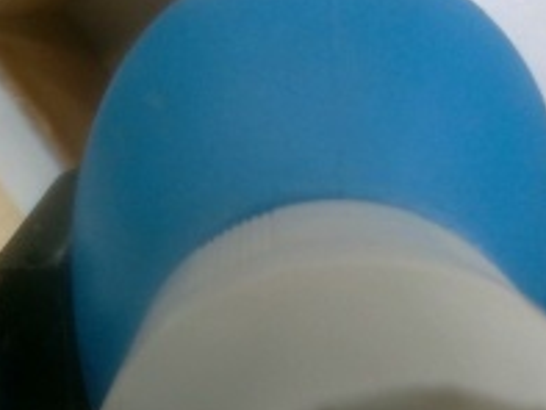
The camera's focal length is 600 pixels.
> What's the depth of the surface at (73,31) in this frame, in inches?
15.5 in
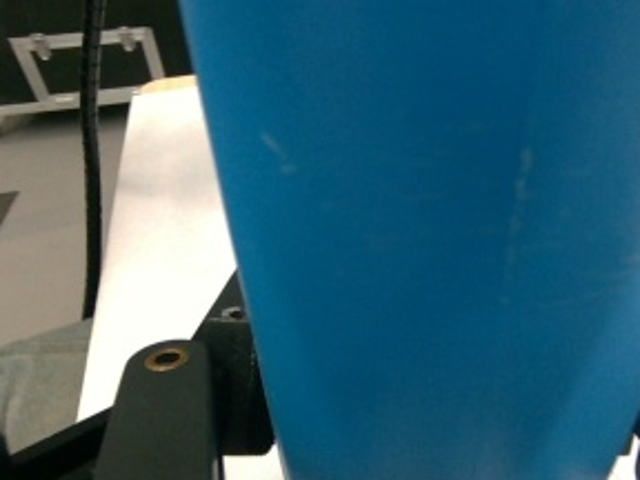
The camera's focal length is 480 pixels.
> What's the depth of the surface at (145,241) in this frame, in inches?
12.2 in
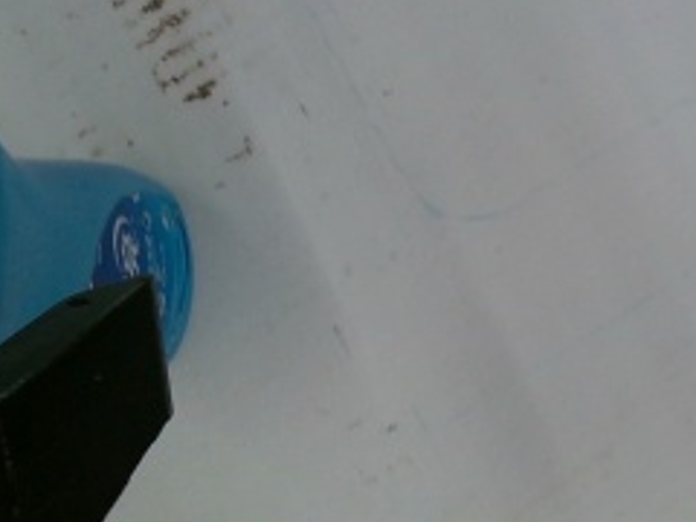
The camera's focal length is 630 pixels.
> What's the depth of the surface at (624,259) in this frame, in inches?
11.4 in
